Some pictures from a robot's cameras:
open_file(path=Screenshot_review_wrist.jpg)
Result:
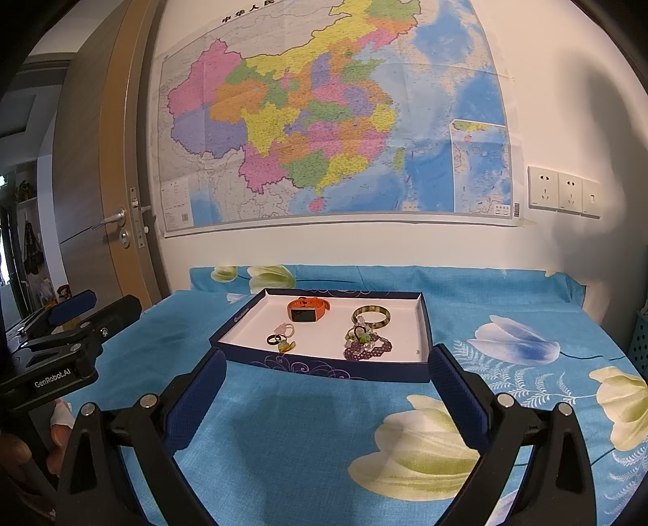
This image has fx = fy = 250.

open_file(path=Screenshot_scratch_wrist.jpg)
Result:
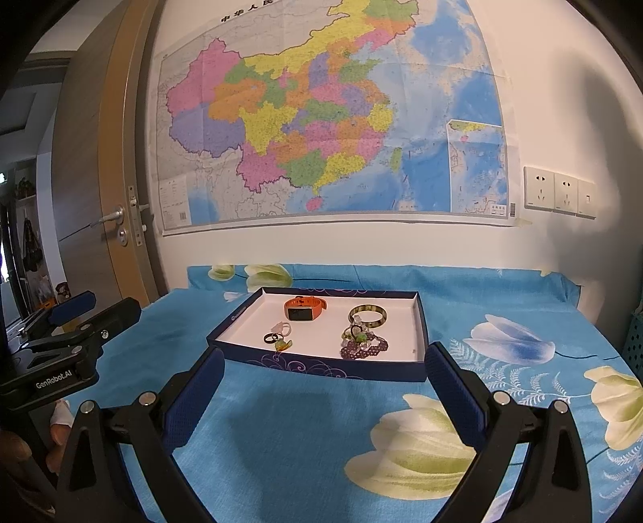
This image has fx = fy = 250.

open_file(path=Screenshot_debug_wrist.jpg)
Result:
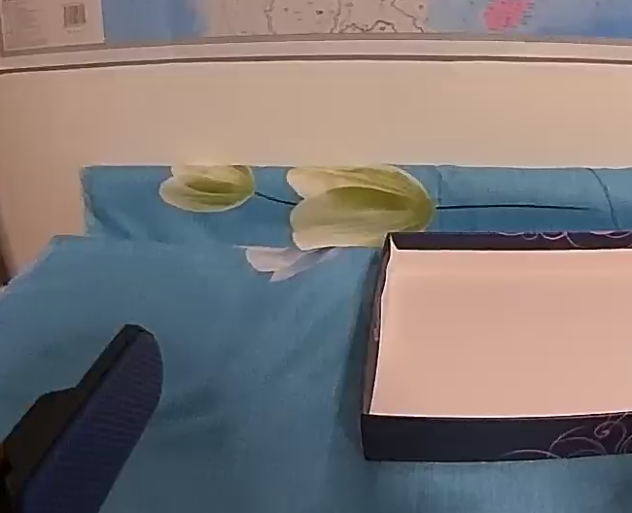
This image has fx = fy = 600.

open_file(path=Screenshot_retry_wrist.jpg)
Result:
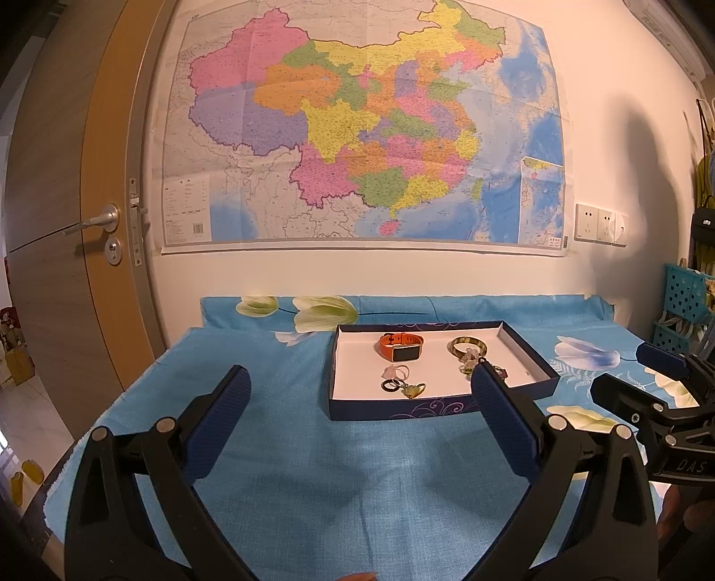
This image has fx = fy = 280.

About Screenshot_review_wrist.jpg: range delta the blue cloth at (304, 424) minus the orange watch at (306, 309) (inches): -7.1
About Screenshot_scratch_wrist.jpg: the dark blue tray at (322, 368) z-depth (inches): 11.0
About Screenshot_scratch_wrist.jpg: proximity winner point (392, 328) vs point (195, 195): point (392, 328)
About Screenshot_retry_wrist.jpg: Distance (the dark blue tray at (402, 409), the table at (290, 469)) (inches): 5.3
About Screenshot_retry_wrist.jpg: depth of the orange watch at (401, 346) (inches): 15.2
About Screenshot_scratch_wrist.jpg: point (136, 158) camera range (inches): 21.8
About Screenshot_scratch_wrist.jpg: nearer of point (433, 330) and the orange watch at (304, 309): point (433, 330)
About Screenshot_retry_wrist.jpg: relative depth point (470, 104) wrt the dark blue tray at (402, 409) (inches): 5.7
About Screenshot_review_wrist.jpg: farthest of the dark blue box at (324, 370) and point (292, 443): dark blue box at (324, 370)
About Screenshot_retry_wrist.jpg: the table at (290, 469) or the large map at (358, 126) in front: table
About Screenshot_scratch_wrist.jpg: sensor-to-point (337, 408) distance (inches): 9.2
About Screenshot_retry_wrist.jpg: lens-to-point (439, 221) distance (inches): 19.5
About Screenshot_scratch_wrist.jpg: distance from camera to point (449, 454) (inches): 6.2
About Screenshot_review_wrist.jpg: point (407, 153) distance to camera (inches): 16.2
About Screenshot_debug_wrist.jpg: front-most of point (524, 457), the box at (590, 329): point (524, 457)
